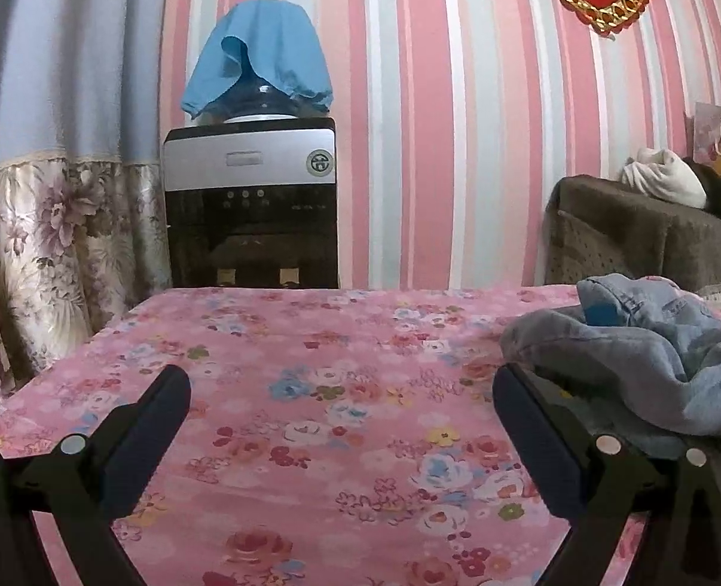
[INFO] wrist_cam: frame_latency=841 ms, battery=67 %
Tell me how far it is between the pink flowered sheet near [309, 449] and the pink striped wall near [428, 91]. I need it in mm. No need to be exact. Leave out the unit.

945

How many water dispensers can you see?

I can see one water dispenser.

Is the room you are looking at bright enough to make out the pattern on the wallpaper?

Yes, it's lit well enough

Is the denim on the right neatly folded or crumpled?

Crumpled in a heap

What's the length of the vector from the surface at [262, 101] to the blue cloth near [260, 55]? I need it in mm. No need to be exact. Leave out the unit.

110

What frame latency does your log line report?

841 ms

